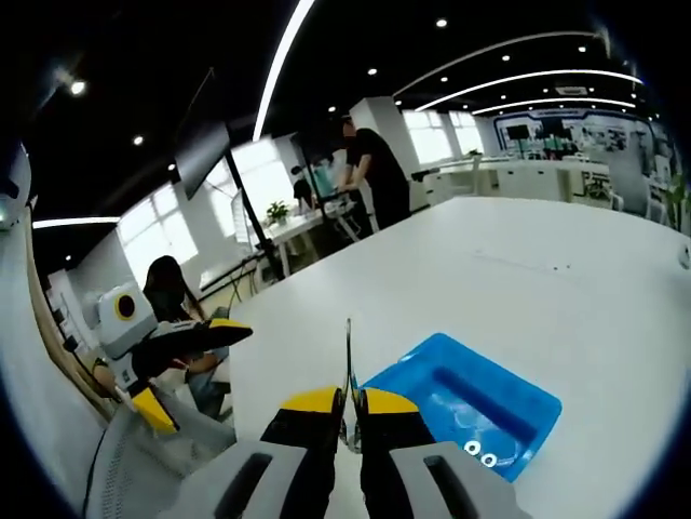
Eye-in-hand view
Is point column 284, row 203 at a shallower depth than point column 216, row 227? yes
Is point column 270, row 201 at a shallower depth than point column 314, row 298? no
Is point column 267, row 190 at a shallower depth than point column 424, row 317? no
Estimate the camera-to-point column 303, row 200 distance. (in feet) Depth: 11.2 ft.
